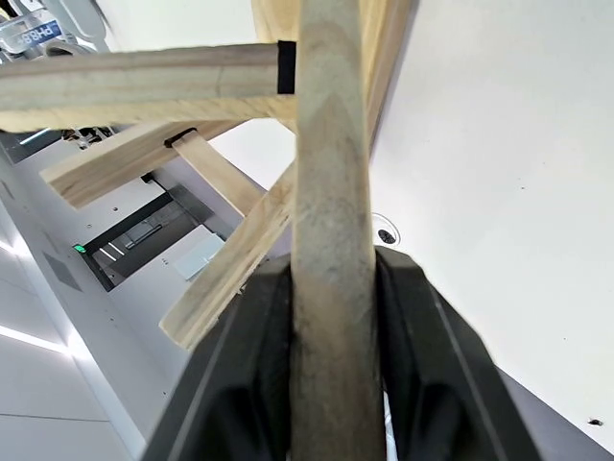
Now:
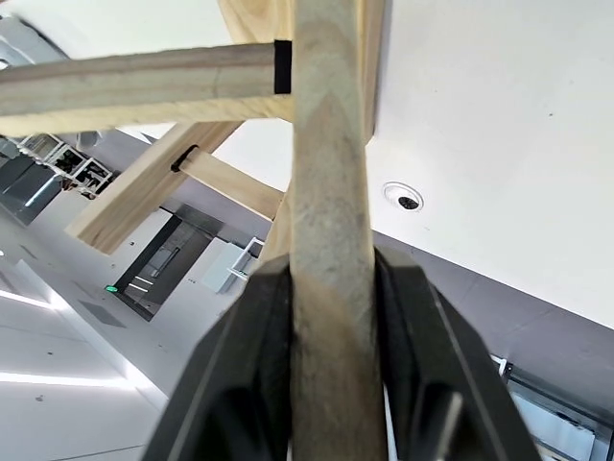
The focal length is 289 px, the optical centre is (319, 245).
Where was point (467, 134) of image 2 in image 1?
[449, 186]
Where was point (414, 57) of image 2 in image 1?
[416, 103]
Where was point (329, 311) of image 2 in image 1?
moved
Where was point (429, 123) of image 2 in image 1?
[418, 167]
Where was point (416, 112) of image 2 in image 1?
[409, 154]
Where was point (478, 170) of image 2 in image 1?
[453, 222]
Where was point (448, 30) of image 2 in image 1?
[450, 87]
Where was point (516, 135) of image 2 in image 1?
[491, 199]
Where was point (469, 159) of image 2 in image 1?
[447, 210]
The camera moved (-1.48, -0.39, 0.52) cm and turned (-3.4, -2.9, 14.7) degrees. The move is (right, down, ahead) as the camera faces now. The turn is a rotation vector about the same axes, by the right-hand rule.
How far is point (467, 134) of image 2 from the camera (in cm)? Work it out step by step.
Same point in image 1: (449, 186)
Lens distortion: small
Without the rotation = (449, 186) rotated by (3.4, 2.9, -14.7) degrees = (447, 132)
Parallax in x = 447 - 467 = -20 px
Pixels from centre = 447 - 319 = 128 px
Depth = (focal length * move right - pixels from centre * move ahead) / parallax = (289 * (-1.48) - 128 * 0.52) / (-20) = (-427.72 - 66.56) / (-20) = -494.28 / (-20) = 24.7 cm
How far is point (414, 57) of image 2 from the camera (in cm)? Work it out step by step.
Same point in image 1: (416, 103)
Lens distortion: small
Without the rotation = (416, 103) rotated by (3.4, 2.9, -14.7) degrees = (392, 56)
Parallax in x = 392 - 414 = -22 px
Pixels from centre = 392 - 319 = 73 px
Depth = (focal length * move right - pixels from centre * move ahead) / parallax = (289 * (-1.48) - 73 * 0.52) / (-22) = (-427.72 - 37.96) / (-22) = -465.68 / (-22) = 21.2 cm
